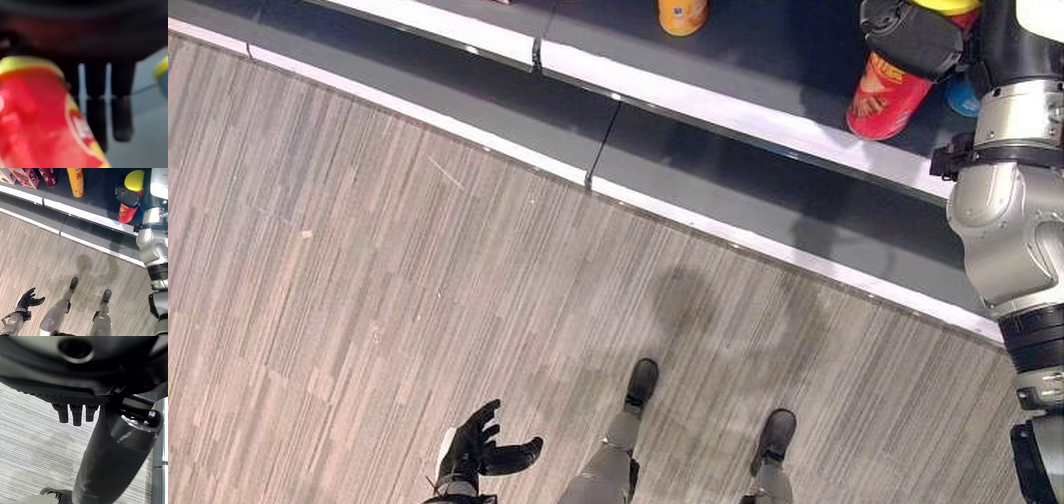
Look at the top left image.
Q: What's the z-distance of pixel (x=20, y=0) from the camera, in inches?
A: Maybe 2 inches.
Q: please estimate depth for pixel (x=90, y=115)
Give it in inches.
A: Looks like 5 inches.
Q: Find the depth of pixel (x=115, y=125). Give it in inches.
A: I'd say 5 inches.
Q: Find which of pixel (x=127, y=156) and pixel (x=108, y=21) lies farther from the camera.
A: Pixel (x=127, y=156) is farther.
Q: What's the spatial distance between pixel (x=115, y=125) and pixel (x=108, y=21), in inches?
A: approx 4 inches
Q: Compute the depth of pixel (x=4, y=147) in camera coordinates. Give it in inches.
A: 3 inches.
